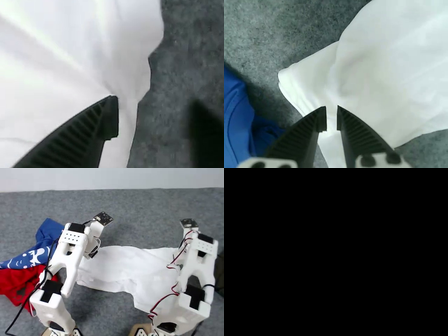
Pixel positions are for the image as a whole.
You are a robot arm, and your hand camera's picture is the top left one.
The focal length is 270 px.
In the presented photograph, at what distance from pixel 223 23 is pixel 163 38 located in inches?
1.30

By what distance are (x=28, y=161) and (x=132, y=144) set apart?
0.310ft

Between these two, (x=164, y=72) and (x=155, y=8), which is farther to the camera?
(x=164, y=72)

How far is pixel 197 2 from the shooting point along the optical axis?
0.449ft

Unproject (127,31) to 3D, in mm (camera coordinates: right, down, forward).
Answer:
(8, -26, 135)

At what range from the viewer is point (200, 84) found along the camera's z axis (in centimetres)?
15.7

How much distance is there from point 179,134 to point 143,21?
0.078 m

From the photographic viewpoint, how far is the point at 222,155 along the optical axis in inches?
3.53

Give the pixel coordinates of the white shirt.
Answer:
[28, 54]

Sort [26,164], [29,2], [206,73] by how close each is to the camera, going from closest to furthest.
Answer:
[26,164] → [29,2] → [206,73]

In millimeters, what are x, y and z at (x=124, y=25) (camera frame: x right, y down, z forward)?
(6, -29, 134)

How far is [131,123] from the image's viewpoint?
0.545ft

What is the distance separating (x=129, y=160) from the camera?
0.596ft

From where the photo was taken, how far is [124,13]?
0.131m

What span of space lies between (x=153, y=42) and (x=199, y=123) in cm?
5.3

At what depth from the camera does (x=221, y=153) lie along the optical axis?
0.296 feet

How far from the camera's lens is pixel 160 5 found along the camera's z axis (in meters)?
0.137
